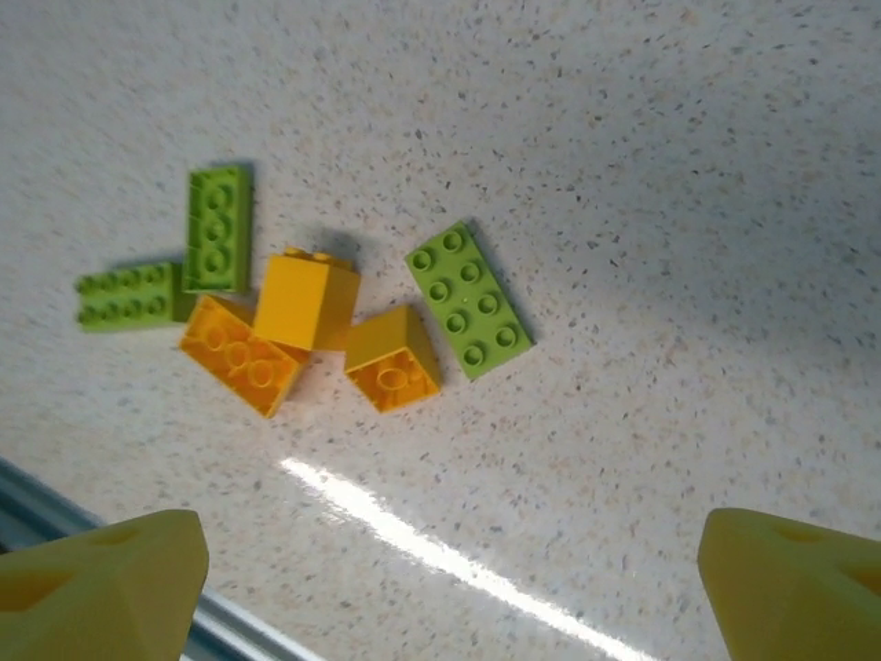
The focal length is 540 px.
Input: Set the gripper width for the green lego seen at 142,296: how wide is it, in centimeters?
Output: about 3.1 centimeters
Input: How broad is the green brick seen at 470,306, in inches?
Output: about 1.2 inches
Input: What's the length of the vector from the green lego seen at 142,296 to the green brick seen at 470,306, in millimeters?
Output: about 174 millimeters
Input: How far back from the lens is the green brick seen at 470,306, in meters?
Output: about 0.235 meters
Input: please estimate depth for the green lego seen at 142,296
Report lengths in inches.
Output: about 11.0 inches
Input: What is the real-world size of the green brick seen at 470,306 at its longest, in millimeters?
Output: about 63 millimeters
